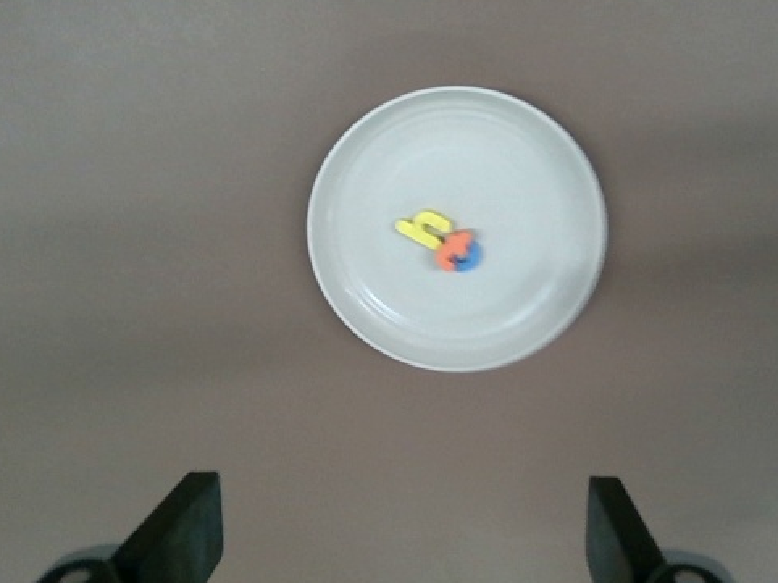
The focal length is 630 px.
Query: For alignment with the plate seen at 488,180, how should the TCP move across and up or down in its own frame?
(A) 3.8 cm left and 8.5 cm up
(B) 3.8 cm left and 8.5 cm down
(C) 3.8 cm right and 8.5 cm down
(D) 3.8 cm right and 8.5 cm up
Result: D
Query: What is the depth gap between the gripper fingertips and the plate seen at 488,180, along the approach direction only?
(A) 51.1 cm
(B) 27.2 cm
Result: B
